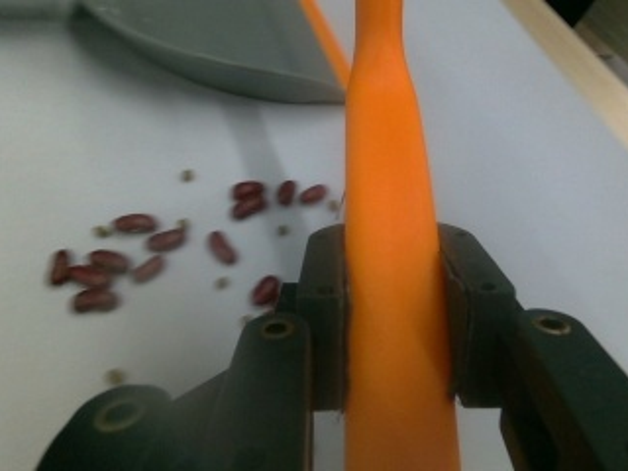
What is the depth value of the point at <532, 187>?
It's about 23.6 centimeters away.
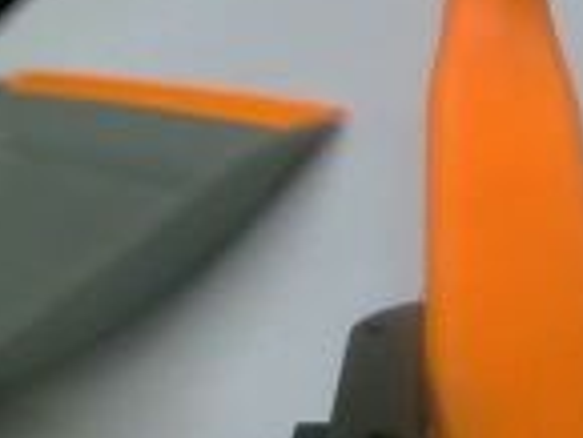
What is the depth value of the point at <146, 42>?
It's about 35.7 centimeters away.
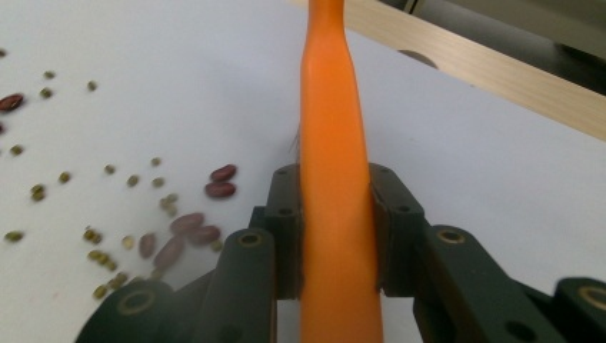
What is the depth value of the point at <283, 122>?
It's about 19.4 centimeters away.
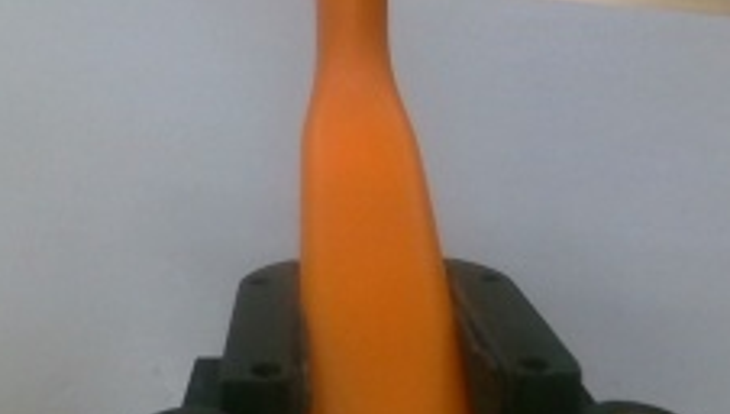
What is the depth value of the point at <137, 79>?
It's about 27.8 centimeters away.
